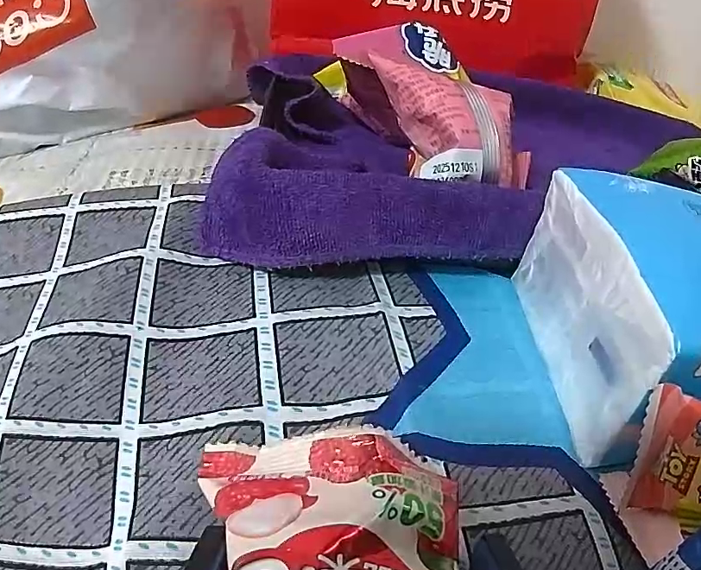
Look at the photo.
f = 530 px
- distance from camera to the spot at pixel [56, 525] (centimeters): 11
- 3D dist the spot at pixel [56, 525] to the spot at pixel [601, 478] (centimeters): 15
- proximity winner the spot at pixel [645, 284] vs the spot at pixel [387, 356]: spot at pixel [645, 284]
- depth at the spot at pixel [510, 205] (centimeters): 18
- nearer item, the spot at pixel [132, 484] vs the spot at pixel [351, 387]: spot at pixel [132, 484]
